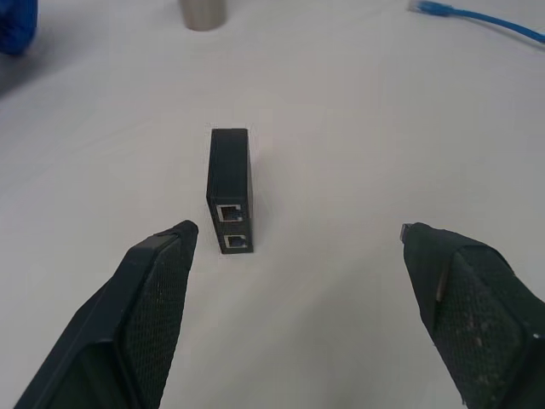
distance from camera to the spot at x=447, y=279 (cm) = 7.5
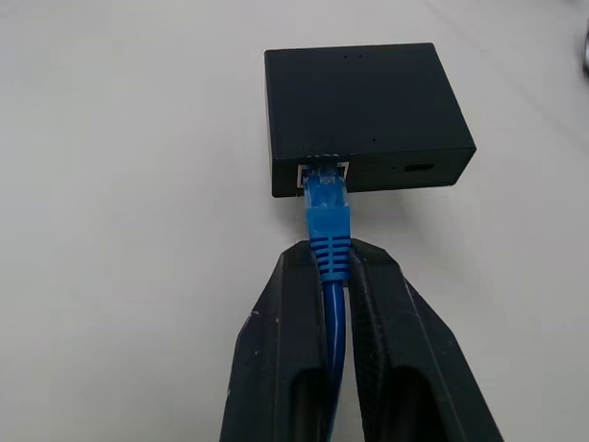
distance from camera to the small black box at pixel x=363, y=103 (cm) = 10.8
